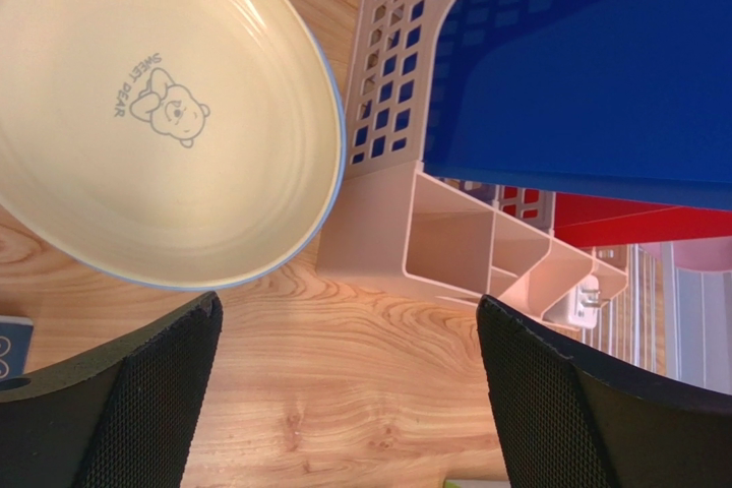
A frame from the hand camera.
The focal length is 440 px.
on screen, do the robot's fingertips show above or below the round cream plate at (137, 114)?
The robot's fingertips appear below the round cream plate at (137, 114) in the camera image.

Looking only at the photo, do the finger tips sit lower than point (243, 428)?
No.

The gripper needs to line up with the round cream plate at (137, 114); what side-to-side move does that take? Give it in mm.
Probably 111mm left.

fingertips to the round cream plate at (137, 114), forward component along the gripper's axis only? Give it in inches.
Approx. 4.6in.

